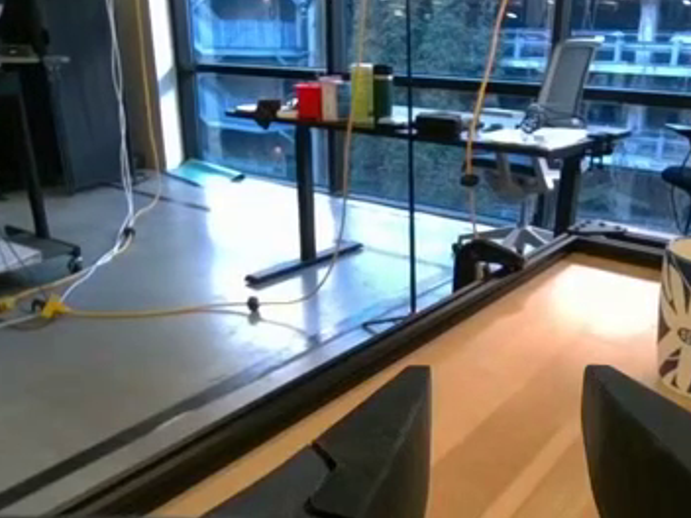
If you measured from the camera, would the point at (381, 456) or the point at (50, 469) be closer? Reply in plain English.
Of the two, the point at (381, 456) and the point at (50, 469), the one nearest the camera is the point at (381, 456).
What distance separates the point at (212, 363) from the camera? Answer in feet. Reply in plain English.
The scene depth at the point at (212, 363) is 7.5 feet.
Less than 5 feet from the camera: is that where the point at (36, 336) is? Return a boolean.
false
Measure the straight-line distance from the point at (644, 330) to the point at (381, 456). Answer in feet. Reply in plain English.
The point at (381, 456) lies at a distance from the point at (644, 330) of about 1.9 feet.
